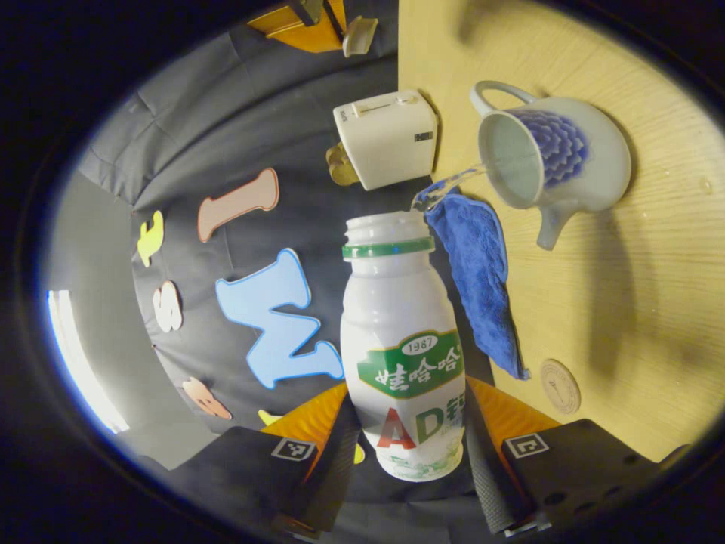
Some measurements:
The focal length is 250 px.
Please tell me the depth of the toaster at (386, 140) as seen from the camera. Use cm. approximately 35.9 cm
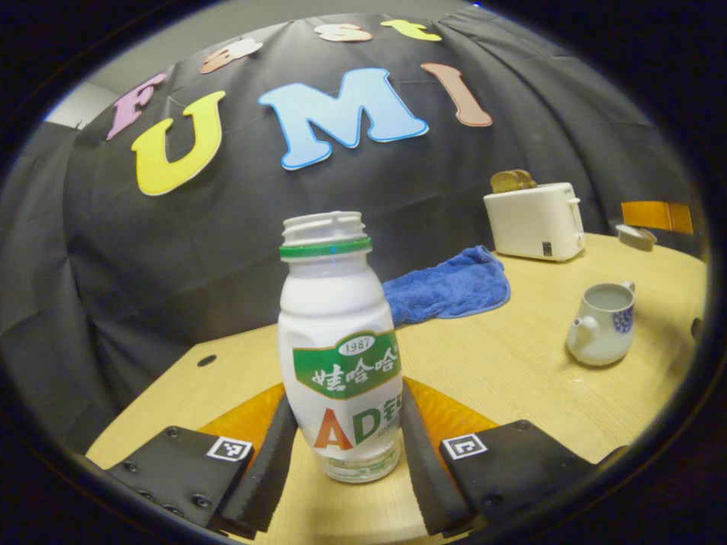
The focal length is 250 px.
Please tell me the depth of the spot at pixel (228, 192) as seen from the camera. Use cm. approximately 49.1 cm
